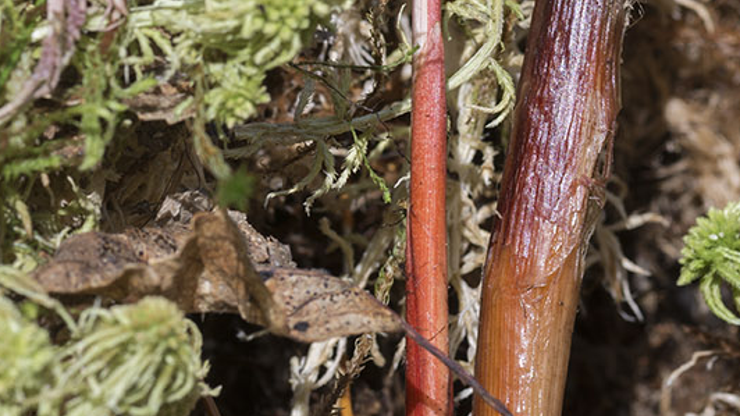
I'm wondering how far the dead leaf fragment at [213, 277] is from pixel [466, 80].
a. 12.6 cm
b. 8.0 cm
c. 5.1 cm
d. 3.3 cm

d

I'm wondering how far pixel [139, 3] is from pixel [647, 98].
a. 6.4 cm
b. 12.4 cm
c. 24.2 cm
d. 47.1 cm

a

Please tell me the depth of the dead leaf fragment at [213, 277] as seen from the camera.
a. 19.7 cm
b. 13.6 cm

b

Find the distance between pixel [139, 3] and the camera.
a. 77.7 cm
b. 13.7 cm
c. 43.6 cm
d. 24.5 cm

b

